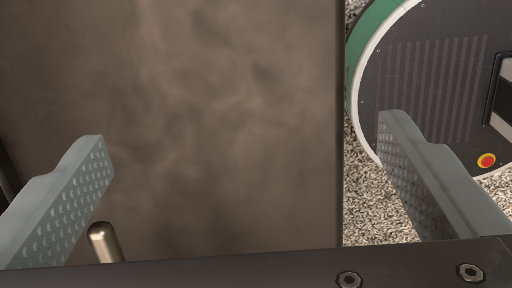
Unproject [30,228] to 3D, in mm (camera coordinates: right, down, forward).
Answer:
(-64, 24, 113)

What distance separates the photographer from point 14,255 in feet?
0.341

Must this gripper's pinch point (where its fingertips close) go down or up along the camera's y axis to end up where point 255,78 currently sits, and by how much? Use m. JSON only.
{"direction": "up", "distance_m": 0.074}

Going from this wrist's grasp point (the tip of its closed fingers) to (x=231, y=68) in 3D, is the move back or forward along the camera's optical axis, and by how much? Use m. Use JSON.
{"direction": "forward", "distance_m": 0.284}

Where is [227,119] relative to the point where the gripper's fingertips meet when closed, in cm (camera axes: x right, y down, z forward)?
(-2.8, -2.9, 31.5)

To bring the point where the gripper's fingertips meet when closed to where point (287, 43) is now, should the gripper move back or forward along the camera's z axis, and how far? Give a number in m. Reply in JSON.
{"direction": "forward", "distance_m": 0.270}

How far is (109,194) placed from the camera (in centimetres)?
53.5

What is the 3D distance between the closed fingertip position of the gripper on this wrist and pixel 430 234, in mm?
81

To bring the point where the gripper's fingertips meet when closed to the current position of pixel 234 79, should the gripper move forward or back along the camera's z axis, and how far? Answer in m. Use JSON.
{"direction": "forward", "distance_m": 0.290}

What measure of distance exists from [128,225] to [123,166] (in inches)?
3.89

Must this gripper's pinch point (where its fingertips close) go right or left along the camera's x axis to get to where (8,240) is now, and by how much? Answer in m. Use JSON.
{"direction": "left", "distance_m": 0.061}

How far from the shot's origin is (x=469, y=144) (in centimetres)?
107.9

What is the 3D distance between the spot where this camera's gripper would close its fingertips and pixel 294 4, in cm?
29.2

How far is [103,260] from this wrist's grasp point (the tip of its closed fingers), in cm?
21.0

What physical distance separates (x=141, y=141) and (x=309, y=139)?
0.208 metres

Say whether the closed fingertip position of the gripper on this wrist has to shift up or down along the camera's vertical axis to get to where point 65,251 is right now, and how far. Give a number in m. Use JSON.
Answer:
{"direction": "down", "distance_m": 0.035}

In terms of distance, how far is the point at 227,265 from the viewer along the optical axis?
0.076 m

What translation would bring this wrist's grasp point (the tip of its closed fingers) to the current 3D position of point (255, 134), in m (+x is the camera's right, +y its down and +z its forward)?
(0.006, -0.011, 0.325)

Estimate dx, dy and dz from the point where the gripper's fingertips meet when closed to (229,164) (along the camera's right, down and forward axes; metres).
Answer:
(-0.028, 0.026, 0.347)

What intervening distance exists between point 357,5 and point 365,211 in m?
0.771
